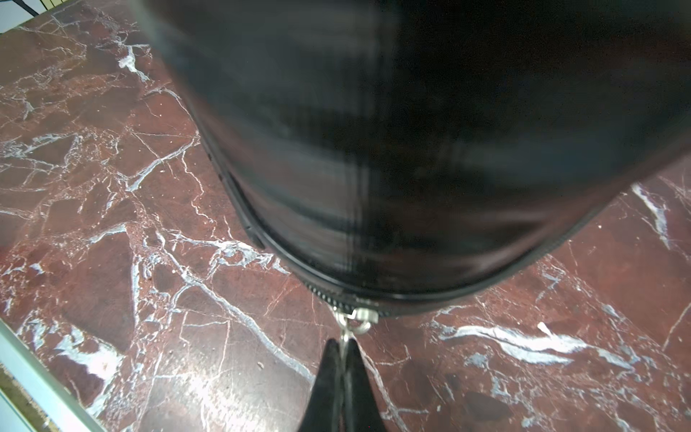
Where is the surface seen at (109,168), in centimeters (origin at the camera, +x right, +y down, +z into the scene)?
(-23.6, -4.3, 24.8)

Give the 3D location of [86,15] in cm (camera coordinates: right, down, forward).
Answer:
(-40.0, -29.1, 38.1)

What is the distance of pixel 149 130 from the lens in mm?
270

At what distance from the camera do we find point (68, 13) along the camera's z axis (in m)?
0.383

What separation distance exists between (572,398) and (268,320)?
0.697 feet

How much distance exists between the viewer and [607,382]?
0.163 m

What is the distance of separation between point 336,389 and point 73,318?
0.236 metres

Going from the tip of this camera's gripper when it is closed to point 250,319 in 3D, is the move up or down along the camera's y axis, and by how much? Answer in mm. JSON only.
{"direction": "down", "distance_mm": 24}

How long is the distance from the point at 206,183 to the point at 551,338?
0.312m

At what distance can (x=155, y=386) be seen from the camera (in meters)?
0.166

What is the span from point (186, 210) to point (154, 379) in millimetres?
125

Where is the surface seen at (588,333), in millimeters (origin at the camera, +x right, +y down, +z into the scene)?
(181, 82, 176)

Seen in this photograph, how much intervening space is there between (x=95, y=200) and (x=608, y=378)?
43.8cm

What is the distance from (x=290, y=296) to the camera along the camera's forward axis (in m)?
0.190

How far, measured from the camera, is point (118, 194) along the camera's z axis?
0.768 feet

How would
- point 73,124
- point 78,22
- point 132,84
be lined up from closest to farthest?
point 73,124 → point 132,84 → point 78,22

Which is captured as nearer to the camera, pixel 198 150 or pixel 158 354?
pixel 158 354

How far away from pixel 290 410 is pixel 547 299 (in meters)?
0.203

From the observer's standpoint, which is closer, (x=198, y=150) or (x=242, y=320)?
(x=242, y=320)

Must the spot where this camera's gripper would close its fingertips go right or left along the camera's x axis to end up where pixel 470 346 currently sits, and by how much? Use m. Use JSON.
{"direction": "right", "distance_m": 0.093}

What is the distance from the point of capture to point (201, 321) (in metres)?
0.184

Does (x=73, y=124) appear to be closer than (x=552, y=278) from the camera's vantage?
No

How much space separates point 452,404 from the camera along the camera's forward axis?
0.522 ft

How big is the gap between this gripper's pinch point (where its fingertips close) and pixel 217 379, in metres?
0.125

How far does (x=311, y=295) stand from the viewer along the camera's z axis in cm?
19.0

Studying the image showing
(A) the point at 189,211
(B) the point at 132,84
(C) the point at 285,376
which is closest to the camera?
(C) the point at 285,376

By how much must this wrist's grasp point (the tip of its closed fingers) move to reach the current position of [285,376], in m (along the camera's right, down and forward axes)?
(-0.038, 0.054, 0.072)
